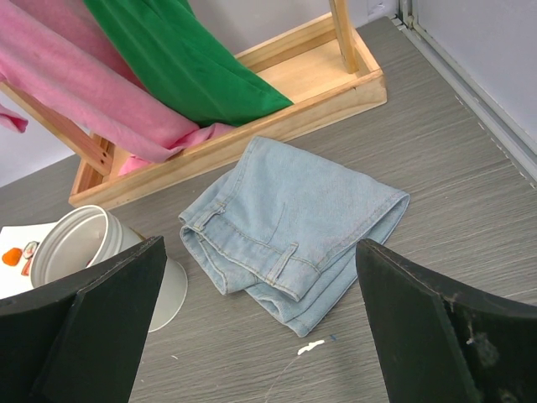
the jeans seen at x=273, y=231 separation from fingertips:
28 cm.
